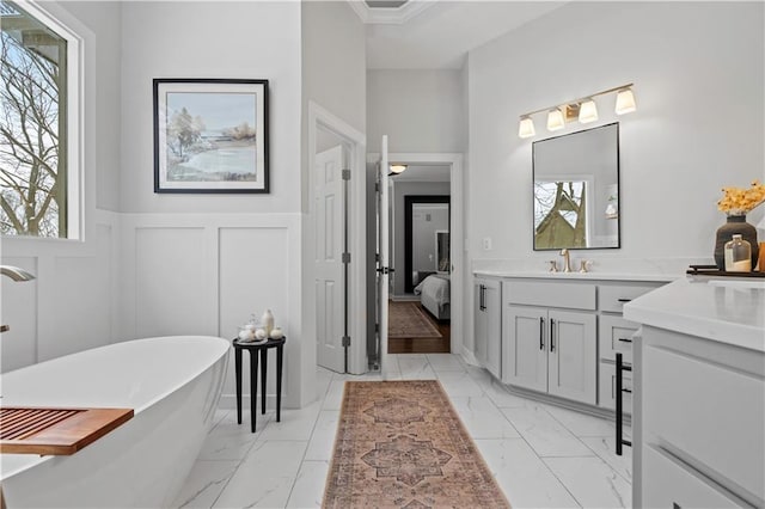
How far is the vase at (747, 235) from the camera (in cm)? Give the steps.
Edge pixels: (745, 214), (720, 270)
True size ~ 33.6 cm
Size in pixels = sqrt((745 - 720)**2 + (270 - 214)**2) = 61 px
Focal length ~ 380 px
Distance = focal length * true size / size in pixels = 380 * 33.6 / 61 = 209.3 cm
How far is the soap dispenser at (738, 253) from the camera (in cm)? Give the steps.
Edge pixels: (738, 234), (738, 272)
True size ~ 19.7 cm
Size in pixels = 272 - 234 = 38 px
Distance = focal length * true size / size in pixels = 380 * 19.7 / 38 = 197.0 cm
